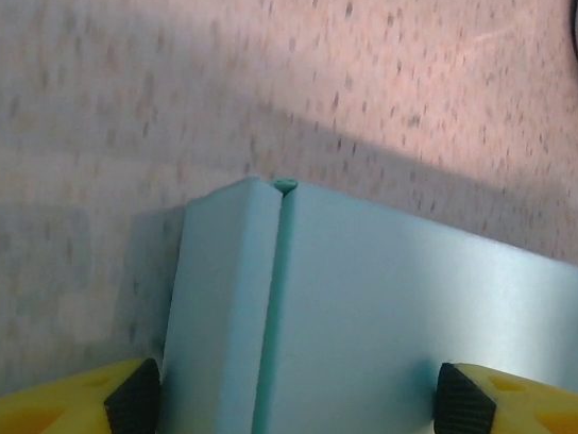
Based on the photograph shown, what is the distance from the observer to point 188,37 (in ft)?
0.370

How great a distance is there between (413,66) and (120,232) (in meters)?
0.125

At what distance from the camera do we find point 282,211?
0.075m

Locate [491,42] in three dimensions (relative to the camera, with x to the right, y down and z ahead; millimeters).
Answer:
(94, -81, 193)

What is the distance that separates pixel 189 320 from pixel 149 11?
3.11 inches

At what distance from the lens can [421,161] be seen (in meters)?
0.160

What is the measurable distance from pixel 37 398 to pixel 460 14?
0.201 metres

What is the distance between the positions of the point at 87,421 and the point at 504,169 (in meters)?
0.192

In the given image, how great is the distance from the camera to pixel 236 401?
6.8 centimetres

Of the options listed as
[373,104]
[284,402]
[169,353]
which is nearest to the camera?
[284,402]

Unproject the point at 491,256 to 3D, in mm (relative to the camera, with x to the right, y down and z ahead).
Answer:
(54, 11, 108)

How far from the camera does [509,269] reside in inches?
4.42

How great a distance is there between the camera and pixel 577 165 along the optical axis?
0.233 m

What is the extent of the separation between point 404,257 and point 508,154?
0.135 m

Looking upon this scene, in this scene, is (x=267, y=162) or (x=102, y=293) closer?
(x=102, y=293)

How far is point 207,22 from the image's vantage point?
0.381 feet

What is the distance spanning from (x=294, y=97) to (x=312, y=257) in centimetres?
7.0

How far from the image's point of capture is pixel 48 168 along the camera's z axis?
93 millimetres

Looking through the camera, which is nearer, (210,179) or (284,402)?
(284,402)

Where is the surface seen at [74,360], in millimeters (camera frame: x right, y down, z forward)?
(-48, 32, 92)

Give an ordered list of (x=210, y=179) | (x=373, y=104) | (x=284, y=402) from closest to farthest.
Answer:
(x=284, y=402) → (x=210, y=179) → (x=373, y=104)

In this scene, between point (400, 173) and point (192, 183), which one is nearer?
point (192, 183)

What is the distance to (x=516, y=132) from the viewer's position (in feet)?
0.654
